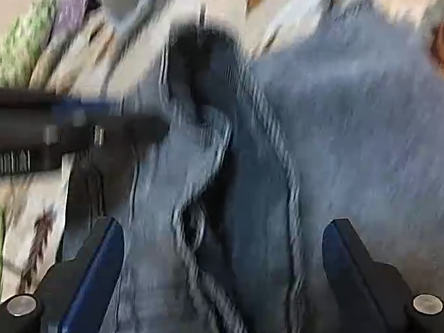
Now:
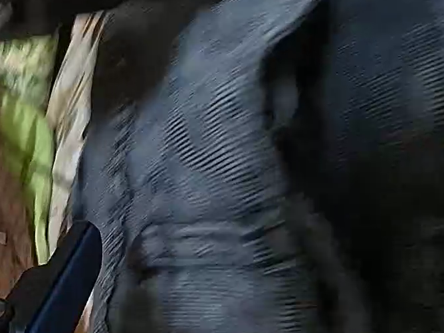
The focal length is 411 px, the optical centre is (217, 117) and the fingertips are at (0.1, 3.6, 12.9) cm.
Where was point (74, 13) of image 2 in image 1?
[63, 153]
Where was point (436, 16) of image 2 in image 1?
[289, 182]
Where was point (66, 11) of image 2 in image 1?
[58, 153]
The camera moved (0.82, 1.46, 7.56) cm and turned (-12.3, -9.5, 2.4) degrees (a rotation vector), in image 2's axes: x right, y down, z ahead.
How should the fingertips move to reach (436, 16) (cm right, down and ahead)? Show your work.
In image 1: (289, 182)
Lens distortion: too large to triangulate
Depth ≈ 10.9 cm
Right of the camera ≈ 6.6 cm
Down from the camera ≈ -3.0 cm
From the fingertips = (right, down, depth) - fingertips = (6.6, -3.0, 10.9) - (0.1, 3.6, 12.9) = (6.5, -6.6, -2.0) cm
Between the fingers? no
